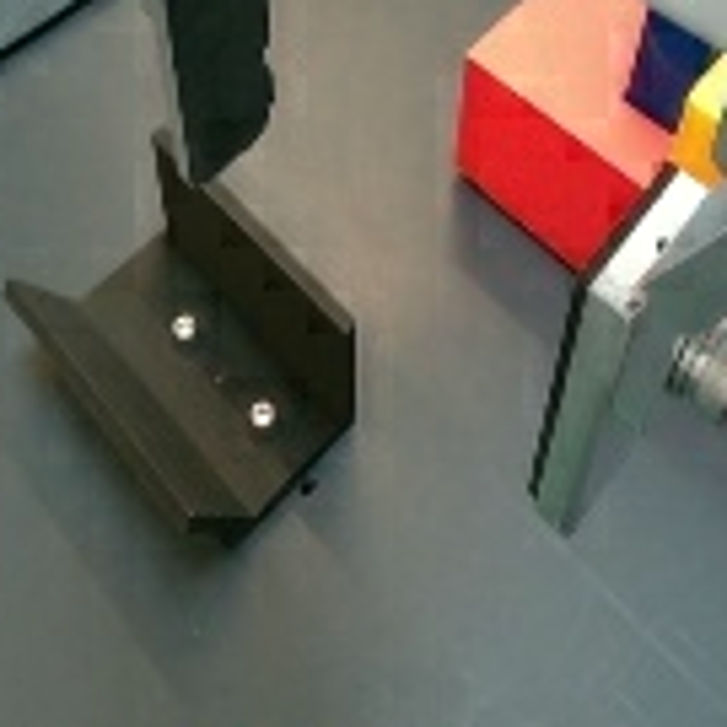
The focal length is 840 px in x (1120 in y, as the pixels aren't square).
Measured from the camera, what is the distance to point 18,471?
342 mm

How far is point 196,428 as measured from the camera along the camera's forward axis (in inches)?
13.67

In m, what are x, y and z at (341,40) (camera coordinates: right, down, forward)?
(-0.013, -0.135, 0.484)

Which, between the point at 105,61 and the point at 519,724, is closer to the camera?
the point at 519,724

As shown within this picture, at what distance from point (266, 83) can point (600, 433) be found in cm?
10.1

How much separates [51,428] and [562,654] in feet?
0.722

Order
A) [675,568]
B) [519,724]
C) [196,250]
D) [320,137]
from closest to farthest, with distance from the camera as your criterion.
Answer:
[519,724]
[675,568]
[196,250]
[320,137]

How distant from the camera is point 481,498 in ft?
1.126

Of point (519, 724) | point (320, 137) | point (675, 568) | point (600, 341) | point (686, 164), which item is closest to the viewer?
point (600, 341)

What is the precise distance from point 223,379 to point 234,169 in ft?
0.350

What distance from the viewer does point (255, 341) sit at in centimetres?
36.9

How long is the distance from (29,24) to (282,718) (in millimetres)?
333

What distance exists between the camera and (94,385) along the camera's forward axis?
317 millimetres

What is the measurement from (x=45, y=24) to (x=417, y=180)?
227 mm

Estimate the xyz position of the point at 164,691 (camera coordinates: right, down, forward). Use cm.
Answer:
(-7.3, 9.0, 29.8)

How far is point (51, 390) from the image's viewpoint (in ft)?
1.189

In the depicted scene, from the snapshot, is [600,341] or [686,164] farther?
[686,164]

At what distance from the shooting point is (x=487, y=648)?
0.311 meters

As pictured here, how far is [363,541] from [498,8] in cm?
27.9

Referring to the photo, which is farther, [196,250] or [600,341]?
[196,250]

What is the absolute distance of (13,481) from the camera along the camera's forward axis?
1.114 ft

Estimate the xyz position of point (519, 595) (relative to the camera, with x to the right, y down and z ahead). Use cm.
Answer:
(6.0, 6.7, 32.2)

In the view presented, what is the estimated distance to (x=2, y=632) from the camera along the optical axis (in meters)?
0.308
